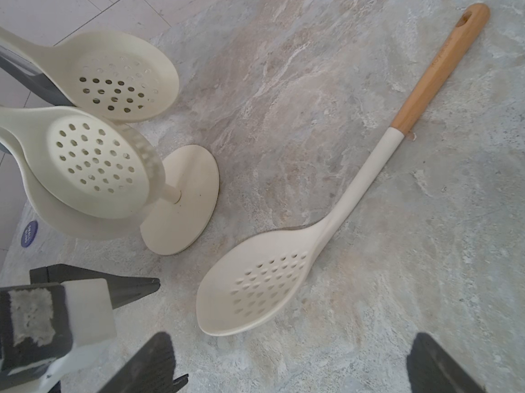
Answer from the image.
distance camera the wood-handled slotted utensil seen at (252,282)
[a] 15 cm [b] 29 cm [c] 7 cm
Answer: [b] 29 cm
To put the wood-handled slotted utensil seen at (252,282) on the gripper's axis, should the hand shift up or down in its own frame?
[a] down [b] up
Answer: [a] down
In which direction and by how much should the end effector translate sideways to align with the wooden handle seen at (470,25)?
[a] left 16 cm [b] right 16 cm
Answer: [b] right 16 cm
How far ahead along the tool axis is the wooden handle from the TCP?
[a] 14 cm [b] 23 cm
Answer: [b] 23 cm
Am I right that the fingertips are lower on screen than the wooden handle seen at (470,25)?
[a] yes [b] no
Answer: [a] yes
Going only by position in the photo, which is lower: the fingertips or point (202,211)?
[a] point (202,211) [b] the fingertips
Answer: [b] the fingertips
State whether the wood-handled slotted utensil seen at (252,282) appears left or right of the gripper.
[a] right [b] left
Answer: [b] left
